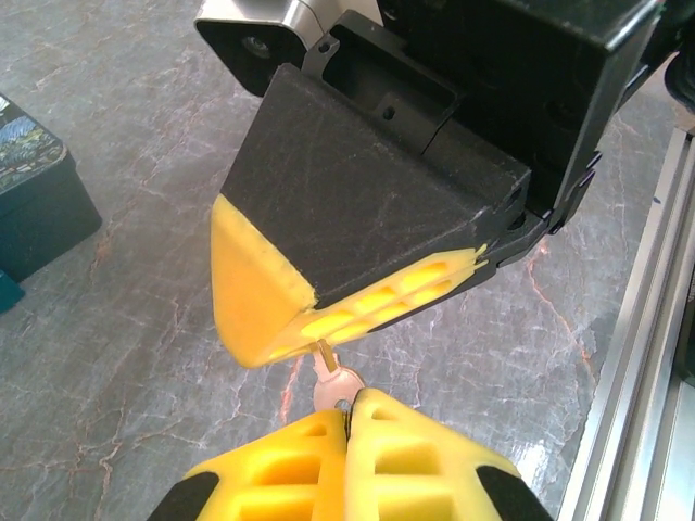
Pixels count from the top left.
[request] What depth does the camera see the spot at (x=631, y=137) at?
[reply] Around 48.3 cm.
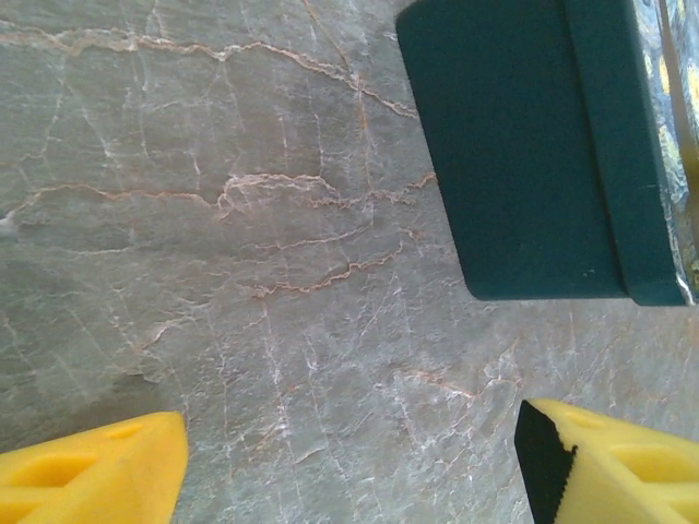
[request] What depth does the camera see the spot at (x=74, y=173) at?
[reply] Around 9.4 cm.
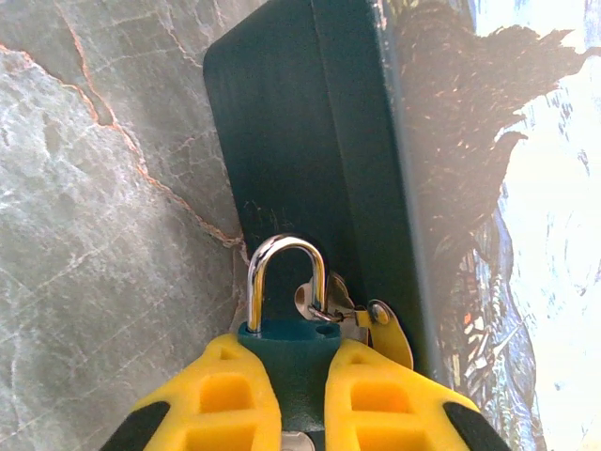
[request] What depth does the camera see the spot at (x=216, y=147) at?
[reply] Around 12.3 cm.
